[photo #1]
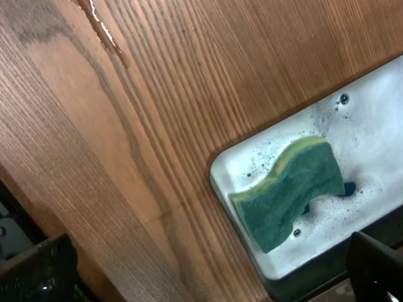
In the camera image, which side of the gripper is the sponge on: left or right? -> right
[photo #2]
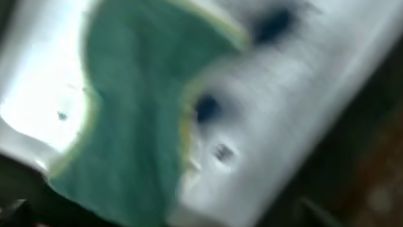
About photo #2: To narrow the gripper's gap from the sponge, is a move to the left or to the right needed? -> left
